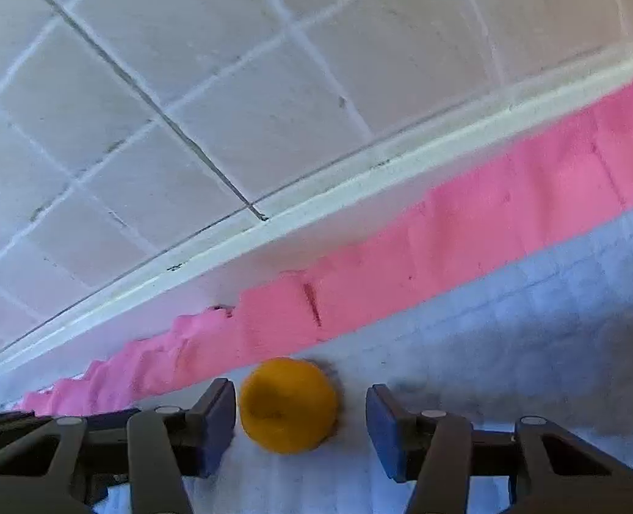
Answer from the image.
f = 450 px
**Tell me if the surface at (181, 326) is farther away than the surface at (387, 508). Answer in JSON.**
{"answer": true}

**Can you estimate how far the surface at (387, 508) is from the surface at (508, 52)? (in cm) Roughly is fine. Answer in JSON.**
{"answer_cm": 20}

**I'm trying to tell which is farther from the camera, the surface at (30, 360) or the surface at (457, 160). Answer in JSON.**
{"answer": "surface at (30, 360)"}

